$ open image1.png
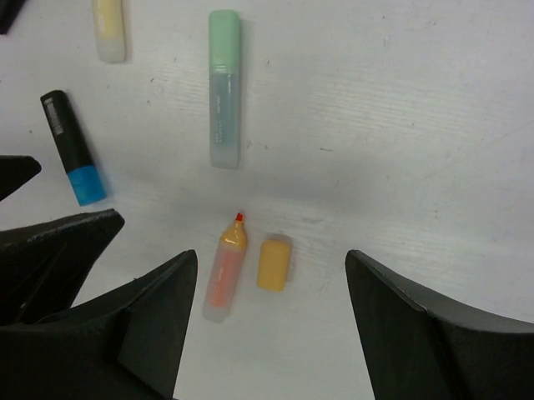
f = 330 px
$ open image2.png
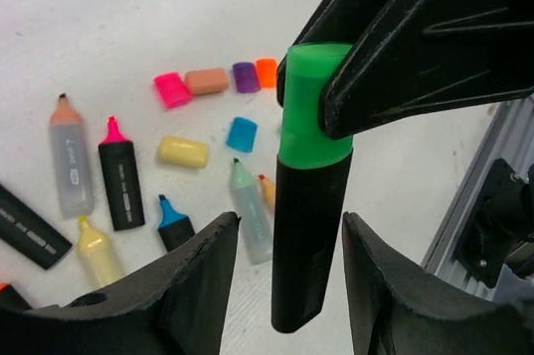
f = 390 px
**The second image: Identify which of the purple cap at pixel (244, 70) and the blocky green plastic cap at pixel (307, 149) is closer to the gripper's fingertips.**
The blocky green plastic cap

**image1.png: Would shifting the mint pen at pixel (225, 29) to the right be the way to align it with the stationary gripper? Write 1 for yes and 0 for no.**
1

